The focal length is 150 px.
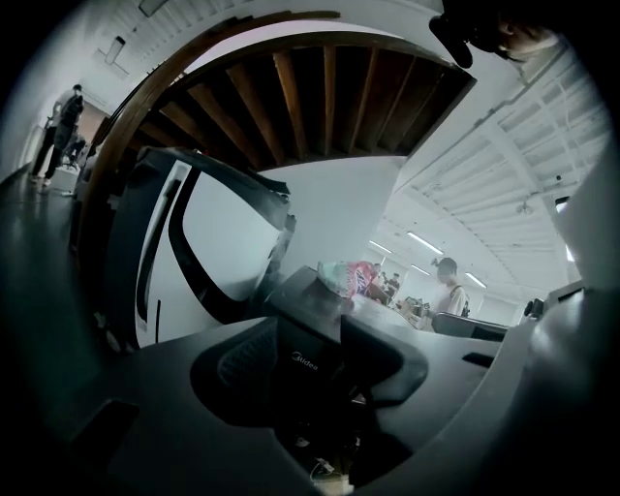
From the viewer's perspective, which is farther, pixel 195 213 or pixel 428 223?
pixel 428 223

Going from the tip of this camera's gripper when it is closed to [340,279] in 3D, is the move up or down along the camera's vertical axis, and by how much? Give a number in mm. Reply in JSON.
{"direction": "down", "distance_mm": 78}

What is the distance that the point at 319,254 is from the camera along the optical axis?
1.762 m

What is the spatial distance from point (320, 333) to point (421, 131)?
2.083 meters

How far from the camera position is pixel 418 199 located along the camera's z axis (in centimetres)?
231.0

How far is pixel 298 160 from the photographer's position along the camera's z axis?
1.693m

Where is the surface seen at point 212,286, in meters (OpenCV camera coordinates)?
(-0.297, 0.133, 0.390)

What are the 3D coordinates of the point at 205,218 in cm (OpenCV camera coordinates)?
(-30.4, -7.1, 37.3)

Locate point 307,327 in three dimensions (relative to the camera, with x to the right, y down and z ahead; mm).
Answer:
(-4, 136, 214)

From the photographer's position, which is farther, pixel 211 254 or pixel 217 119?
pixel 217 119

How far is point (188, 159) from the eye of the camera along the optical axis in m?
0.353

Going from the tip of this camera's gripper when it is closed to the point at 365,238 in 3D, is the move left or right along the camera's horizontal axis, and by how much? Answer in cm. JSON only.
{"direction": "right", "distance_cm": 67.4}

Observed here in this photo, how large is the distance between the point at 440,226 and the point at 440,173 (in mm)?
1650

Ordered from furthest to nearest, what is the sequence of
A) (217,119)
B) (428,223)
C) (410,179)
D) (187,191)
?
(428,223) > (410,179) > (217,119) > (187,191)

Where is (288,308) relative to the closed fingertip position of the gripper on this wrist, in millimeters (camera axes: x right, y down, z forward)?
(-46, 61, 131)

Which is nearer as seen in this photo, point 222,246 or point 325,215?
point 222,246

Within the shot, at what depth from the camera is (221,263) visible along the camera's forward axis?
15.84 inches

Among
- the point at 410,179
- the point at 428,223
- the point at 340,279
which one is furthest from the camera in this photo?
the point at 428,223

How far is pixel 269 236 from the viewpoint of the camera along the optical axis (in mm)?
514

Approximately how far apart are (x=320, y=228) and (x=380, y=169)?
1.110 m

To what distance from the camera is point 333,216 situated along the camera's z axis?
5.697ft

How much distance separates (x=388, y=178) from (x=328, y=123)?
105.5cm

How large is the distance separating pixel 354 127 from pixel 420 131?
2.700ft

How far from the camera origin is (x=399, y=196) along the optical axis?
2.486 m

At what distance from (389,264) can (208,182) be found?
641.7cm

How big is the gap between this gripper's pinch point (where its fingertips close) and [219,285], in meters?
0.416

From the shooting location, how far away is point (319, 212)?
1743mm
